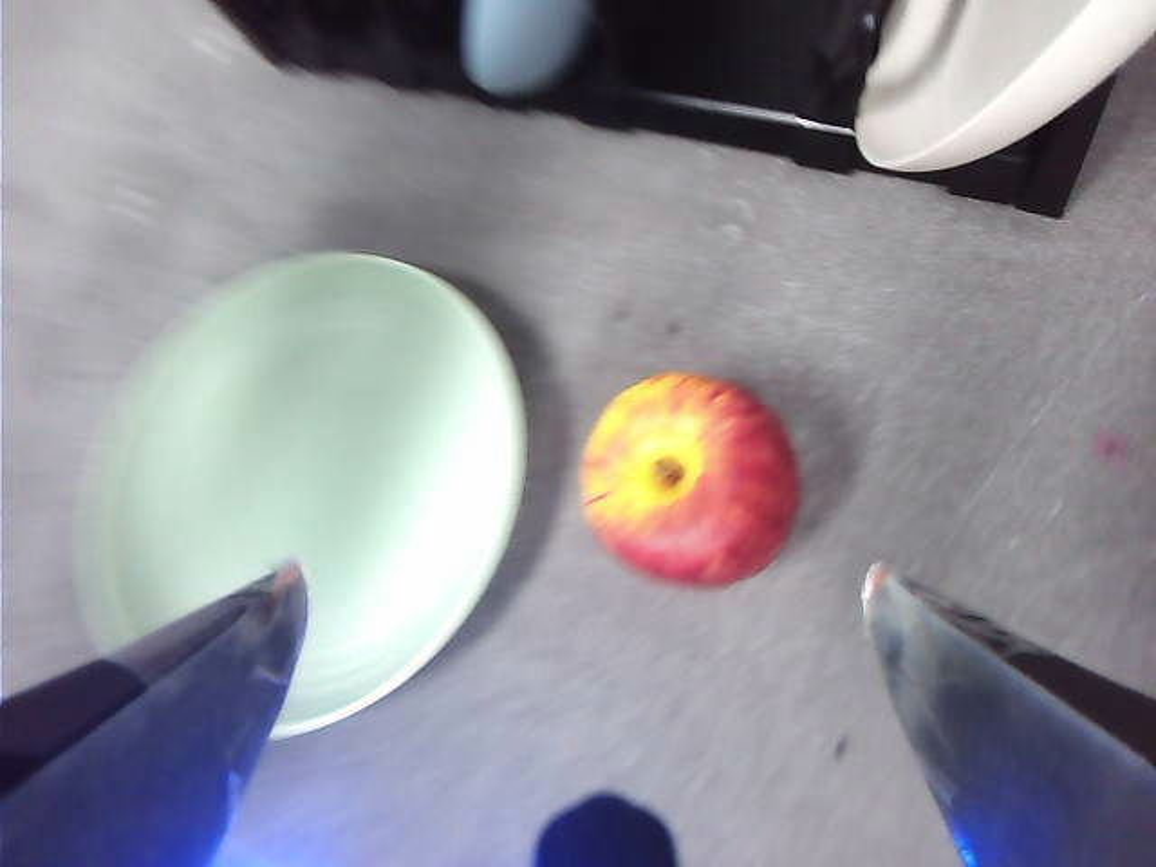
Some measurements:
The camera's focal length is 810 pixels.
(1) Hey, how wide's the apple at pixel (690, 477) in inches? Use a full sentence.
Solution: The real width of the apple at pixel (690, 477) is roughly 2.7 inches.
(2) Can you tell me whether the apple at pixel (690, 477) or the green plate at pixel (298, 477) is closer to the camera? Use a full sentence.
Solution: Out of the apple at pixel (690, 477) and the green plate at pixel (298, 477), closest to the camera is the apple.
